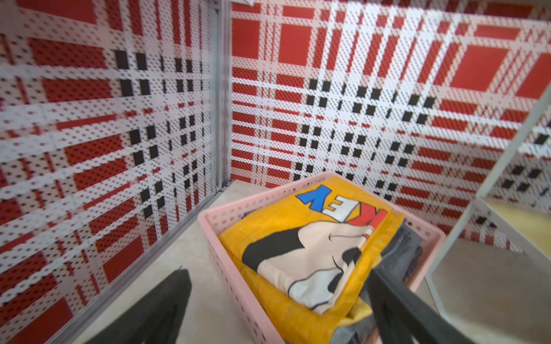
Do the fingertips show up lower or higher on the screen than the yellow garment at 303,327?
higher
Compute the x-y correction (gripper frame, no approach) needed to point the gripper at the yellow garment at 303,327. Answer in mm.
24 right / 130 down
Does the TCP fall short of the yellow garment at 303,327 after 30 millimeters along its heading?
yep
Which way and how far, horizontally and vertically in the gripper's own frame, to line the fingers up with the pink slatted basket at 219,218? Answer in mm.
98 left / 122 down
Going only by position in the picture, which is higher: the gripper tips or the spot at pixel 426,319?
the gripper tips
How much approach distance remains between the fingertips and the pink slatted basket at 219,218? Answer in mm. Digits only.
189
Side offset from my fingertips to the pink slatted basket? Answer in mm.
98 left
